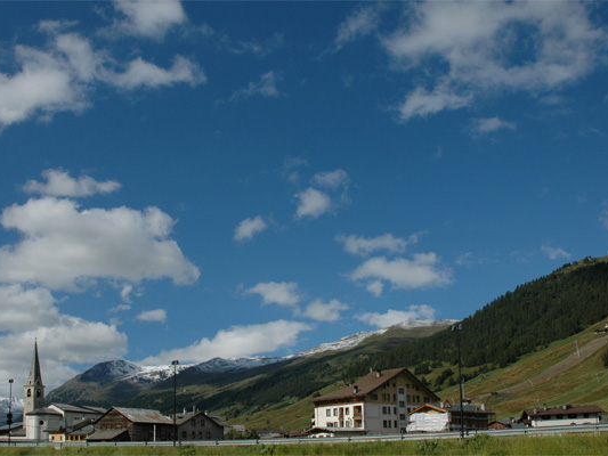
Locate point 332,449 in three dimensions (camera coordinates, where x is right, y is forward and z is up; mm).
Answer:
(2158, 46546, -16795)

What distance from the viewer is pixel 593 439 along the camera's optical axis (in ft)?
128

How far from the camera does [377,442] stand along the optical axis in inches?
1847

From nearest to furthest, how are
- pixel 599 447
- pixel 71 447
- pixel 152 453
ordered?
pixel 599 447, pixel 152 453, pixel 71 447

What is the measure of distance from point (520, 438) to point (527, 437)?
475 millimetres

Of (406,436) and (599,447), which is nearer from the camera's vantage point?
(599,447)

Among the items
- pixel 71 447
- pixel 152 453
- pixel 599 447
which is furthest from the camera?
pixel 71 447

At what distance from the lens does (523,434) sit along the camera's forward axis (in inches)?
1786

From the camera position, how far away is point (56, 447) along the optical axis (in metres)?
69.4

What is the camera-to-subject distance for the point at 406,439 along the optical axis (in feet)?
165

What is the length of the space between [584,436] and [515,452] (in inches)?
230

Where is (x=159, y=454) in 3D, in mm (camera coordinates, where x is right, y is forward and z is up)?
(-12299, 52108, -19224)

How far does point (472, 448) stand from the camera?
133 feet

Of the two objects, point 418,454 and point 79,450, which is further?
point 79,450

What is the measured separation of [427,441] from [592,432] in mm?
11547

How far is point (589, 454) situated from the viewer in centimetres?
3504

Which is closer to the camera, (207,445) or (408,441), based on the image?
(408,441)

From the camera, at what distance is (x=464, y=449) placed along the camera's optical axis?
4076 cm

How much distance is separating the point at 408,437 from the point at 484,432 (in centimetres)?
618

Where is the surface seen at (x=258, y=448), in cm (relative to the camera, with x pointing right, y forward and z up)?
(-370, 4988, -1792)

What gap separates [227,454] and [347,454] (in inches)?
411

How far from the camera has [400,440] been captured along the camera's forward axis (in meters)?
47.6

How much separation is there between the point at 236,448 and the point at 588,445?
89.6 feet
